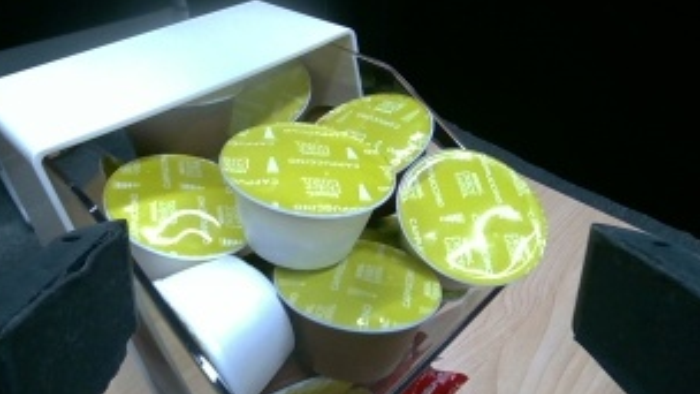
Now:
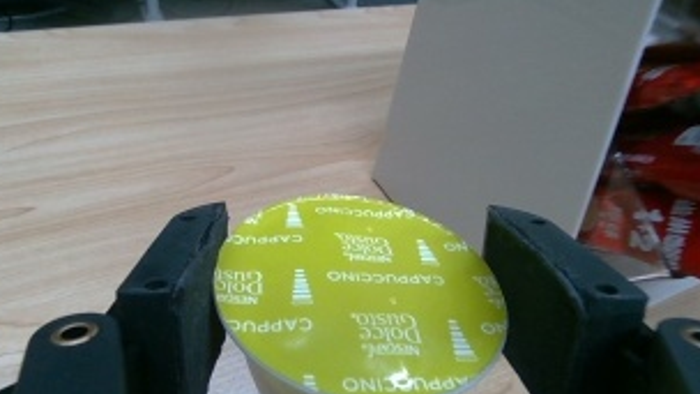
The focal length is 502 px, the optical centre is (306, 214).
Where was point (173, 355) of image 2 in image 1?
on the gripper
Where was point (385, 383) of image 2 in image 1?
moved
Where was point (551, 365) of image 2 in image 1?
on the gripper
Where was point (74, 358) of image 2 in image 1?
on the gripper
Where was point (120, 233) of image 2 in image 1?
out of view
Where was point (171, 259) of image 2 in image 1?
on the gripper
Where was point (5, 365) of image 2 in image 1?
out of view
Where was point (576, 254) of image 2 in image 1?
on the gripper
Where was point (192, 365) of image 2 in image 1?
on the gripper
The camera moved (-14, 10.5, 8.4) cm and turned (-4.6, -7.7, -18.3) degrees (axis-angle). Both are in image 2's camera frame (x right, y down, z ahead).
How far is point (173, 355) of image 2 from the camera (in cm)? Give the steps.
In image 1: it moves with the camera, so can't triangulate
Estimated depth ≈ 7.0 cm
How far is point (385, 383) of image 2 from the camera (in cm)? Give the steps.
In image 1: it moved, so can't triangulate
Estimated depth ≈ 6.3 cm
